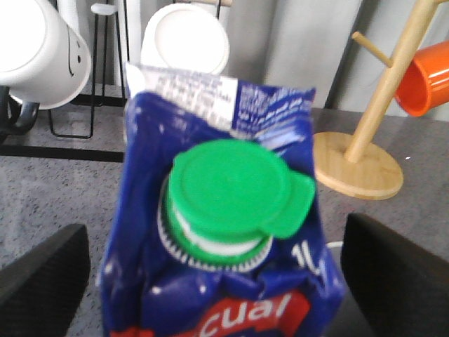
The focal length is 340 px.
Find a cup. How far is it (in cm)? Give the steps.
Position in the image: (423, 89)
Edges: (421, 49), (421, 115)
Span in the image = 115 - 49 = 66 px
Actual span ≈ 6.9 cm
Distance from the camera = focal length · actual span / span in the image = 340 · 6.9 / 66 = 35.5 cm
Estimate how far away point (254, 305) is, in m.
0.078
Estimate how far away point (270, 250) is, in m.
0.080
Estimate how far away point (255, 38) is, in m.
0.508
